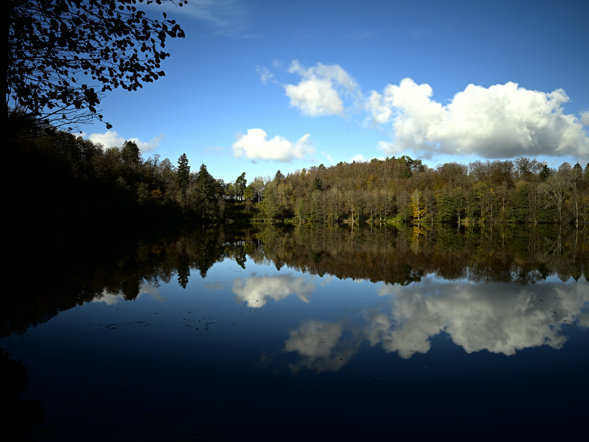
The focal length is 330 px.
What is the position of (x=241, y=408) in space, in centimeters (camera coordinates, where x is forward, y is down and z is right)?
(485, 275, -77)

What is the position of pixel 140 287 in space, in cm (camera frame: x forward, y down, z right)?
(1212, 245, -565)

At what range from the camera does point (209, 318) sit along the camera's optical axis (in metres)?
9.00

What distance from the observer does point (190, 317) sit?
906 cm

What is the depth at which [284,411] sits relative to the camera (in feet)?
15.8

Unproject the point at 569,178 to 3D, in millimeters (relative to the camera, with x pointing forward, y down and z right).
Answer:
(62461, -7833, 50720)

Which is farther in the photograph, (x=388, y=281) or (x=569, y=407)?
(x=388, y=281)

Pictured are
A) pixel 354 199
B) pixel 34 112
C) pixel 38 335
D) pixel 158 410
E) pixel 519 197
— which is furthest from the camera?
pixel 354 199

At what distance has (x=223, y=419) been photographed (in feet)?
15.0

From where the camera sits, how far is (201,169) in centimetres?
7549

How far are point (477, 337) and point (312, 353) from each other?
155 inches

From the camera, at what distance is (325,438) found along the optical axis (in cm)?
423

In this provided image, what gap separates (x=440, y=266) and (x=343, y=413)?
13.7 meters

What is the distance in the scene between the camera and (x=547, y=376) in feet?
19.5

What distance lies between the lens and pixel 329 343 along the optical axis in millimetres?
7353

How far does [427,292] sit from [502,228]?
149ft

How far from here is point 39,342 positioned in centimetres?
707

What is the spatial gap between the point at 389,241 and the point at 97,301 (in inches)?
1018

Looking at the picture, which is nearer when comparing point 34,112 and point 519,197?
point 34,112

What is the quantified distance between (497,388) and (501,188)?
245 feet

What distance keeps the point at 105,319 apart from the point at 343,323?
6.24 m

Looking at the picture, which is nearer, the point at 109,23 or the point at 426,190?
the point at 109,23

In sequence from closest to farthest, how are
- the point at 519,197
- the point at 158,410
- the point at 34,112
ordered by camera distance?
the point at 158,410, the point at 34,112, the point at 519,197
